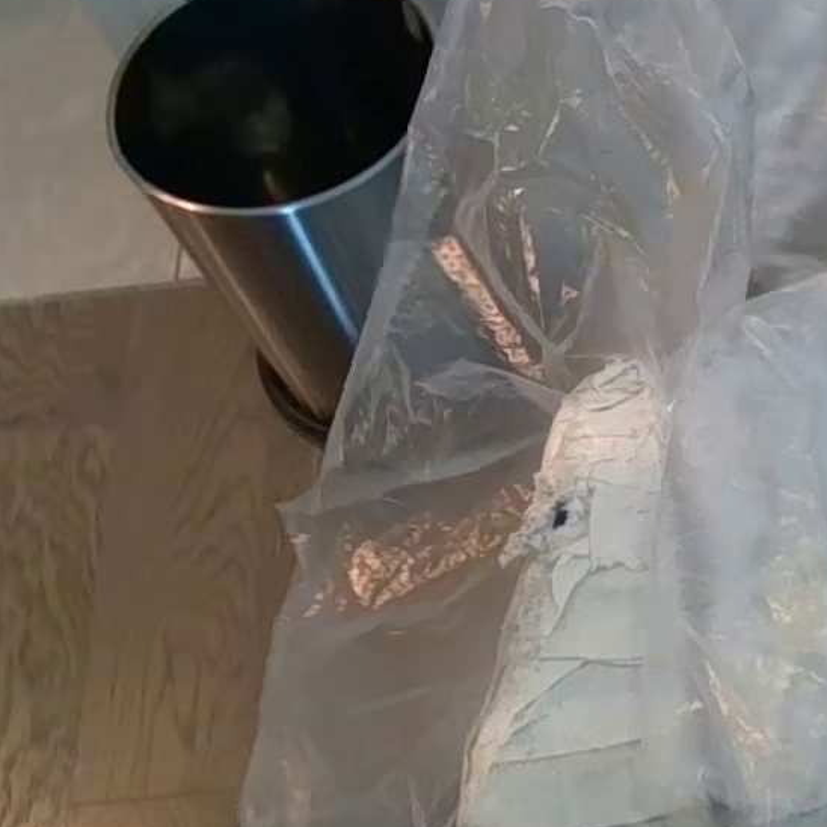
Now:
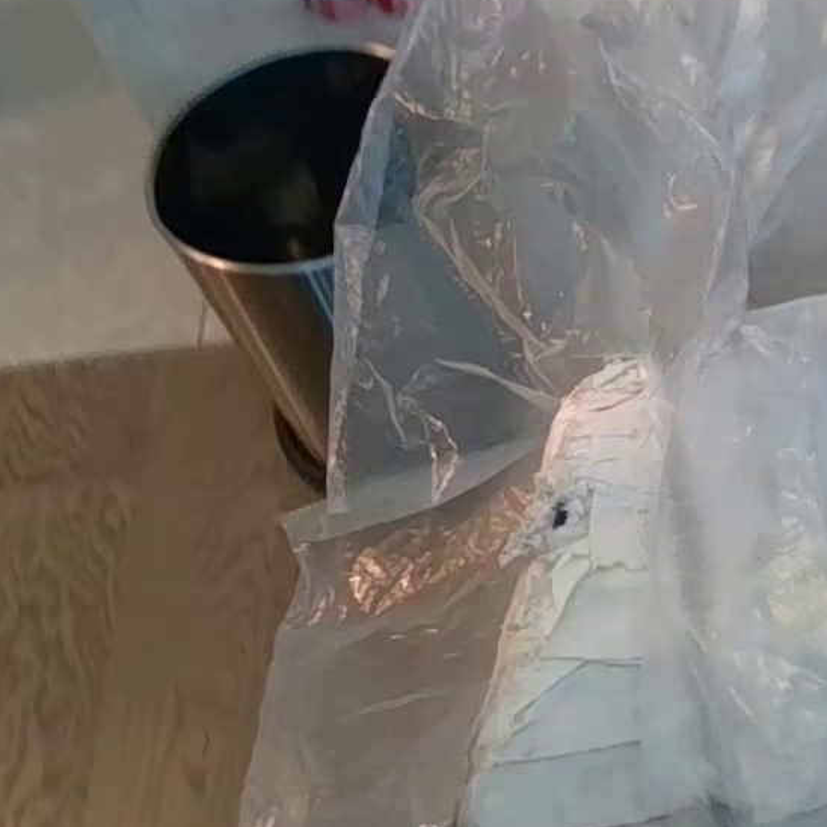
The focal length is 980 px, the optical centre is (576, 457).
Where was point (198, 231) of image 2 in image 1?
[165, 162]
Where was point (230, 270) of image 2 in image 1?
[202, 213]
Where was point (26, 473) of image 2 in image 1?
[1, 416]
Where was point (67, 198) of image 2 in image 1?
[33, 124]
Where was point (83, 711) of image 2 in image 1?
[69, 662]
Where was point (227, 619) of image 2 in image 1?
[213, 568]
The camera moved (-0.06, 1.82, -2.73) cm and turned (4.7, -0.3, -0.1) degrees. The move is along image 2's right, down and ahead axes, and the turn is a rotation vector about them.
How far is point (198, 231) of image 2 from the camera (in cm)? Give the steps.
Match in image 1: (165, 162)
Lens distortion: small
With the camera's turn undone = (165, 162) rotated by (-4.7, 0.3, 0.1) degrees = (180, 248)
Disparity in x = 180 - 198 = -18 px
Pixels from centre = 180 - 576 = -396 px
Depth = (focal length · move right - pixels from centre · move ahead) / disparity = (980 · (-0.06) - (-396) · (-2.73)) / (-18) = (-58.8 - 1081.08) / (-18) = -1139.88 / (-18) = 63.3 cm
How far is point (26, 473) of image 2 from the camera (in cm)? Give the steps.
Match in image 1: (1, 416)
Lens distortion: small
With the camera's turn undone = (1, 416) rotated by (-4.7, 0.3, 0.1) degrees = (8, 495)
Disparity in y = 495 - 473 = 22 px
Pixels from centre = 495 - 457 = 38 px
Depth = (focal length · move down - pixels from centre · move ahead) / disparity = (980 · 1.82 - 38 · (-2.73)) / 22 = (1783.6 - (-103.74)) / 22 = 1887.34 / 22 = 85.8 cm
